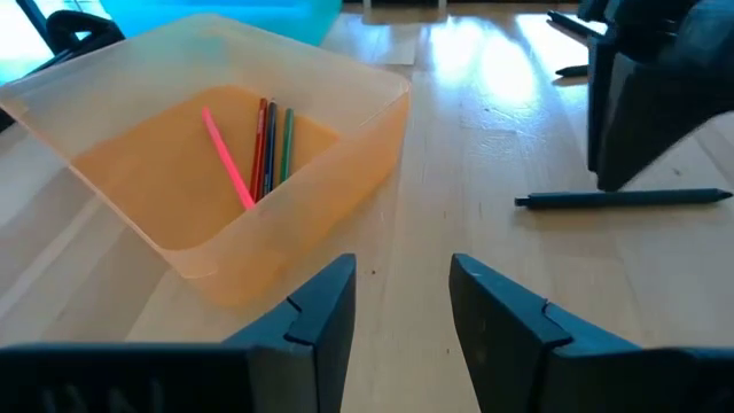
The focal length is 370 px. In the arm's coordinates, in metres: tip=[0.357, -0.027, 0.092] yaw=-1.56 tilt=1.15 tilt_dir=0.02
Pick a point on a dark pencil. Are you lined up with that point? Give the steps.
Dark pencil: at (677, 196)
Spot straight below the gripper: (394, 399)
Gap right in the image ≈ 0.198 m
Gap up in the image ≈ 0.124 m
Image right, in the arm's axes = (cos(yaw), sin(yaw)) = (cos(-1.56), sin(-1.56)) = (0.011, -1.000)
Image up, in the arm's axes = (-sin(yaw), cos(yaw)) = (1.000, 0.011)
Move = gap right × image right + gap up × image up = 0.198 × (0.011, -1.000) + 0.124 × (1.000, 0.011) = (0.126, -0.197) m
Goal = tip + move = (0.357, -0.027) + (0.126, -0.197) = (0.483, -0.224) m
Distance to move = √(0.126² + (-0.197)²) = 0.234 m
Lined up (within 0.02 m)? 0.234 ≥ 0.02, so no
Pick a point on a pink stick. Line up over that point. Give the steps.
Pink stick: at (225, 156)
Spot straight below the gripper: (394, 399)
Gap right in the image ≈ -0.131 m
Gap up in the image ≈ 0.183 m
Image right, in the arm's axes = (cos(yaw), sin(yaw)) = (cos(-1.56), sin(-1.56)) = (0.011, -1.000)
Image up, in the arm's axes = (-sin(yaw), cos(yaw)) = (1.000, 0.011)
Move = gap right × image right + gap up × image up = -0.131 × (0.011, -1.000) + 0.183 × (1.000, 0.011) = (0.182, 0.133) m
Goal = tip + move = (0.357, -0.027) + (0.182, 0.133) = (0.539, 0.106) m
Distance to move = √(0.182² + 0.133²) = 0.225 m
Lined up before moving (within 0.02 m)? 0.225 ≥ 0.02, so no
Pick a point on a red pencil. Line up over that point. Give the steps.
Red pencil: at (258, 162)
Spot straight below the gripper: (394, 399)
Gap right in the image ≈ -0.102 m
Gap up in the image ≈ 0.175 m
Image right, in the arm's axes = (cos(yaw), sin(yaw)) = (cos(-1.56), sin(-1.56)) = (0.011, -1.000)
Image up, in the arm's axes = (-sin(yaw), cos(yaw)) = (1.000, 0.011)
Move = gap right × image right + gap up × image up = -0.102 × (0.011, -1.000) + 0.175 × (1.000, 0.011) = (0.174, 0.104) m
Goal = tip + move = (0.357, -0.027) + (0.174, 0.104) = (0.531, 0.077) m
Distance to move = √(0.174² + 0.104²) = 0.203 m
Lined up before moving (within 0.02 m)? 0.203 ≥ 0.02, so no
